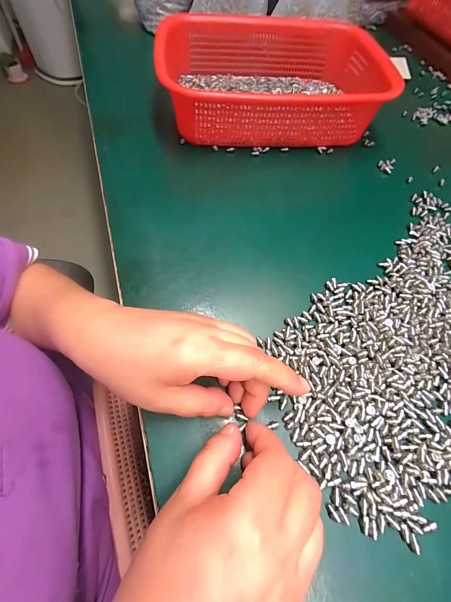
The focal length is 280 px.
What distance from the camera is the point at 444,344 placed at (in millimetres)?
245

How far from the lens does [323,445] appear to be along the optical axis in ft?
0.674

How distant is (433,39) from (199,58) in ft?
1.416

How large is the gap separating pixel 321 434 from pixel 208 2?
2.071ft

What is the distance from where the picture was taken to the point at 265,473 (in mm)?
153

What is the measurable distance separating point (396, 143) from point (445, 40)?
291mm

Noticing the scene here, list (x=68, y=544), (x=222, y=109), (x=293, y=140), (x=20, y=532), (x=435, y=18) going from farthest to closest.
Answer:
1. (x=435, y=18)
2. (x=293, y=140)
3. (x=222, y=109)
4. (x=68, y=544)
5. (x=20, y=532)

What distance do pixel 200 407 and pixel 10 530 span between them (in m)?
0.130

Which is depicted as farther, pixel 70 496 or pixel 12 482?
pixel 70 496

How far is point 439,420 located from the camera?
0.221 metres

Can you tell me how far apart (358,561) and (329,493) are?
0.118 feet

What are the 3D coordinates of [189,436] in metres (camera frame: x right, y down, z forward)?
(-0.026, 0.096, 0.205)

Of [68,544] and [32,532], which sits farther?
[68,544]

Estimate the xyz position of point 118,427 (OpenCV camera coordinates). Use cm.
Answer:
(-13.2, 15.6, 35.2)

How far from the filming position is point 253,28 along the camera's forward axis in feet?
1.303

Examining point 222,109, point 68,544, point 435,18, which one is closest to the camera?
point 68,544

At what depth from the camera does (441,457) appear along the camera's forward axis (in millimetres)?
206

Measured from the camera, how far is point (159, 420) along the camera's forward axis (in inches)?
8.22

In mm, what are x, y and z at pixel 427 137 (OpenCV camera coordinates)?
(289, -235, 409)

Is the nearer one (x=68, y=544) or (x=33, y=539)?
(x=33, y=539)

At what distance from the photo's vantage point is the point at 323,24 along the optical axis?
400mm

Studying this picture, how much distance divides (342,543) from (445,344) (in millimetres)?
172

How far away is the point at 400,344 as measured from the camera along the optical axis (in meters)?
0.243
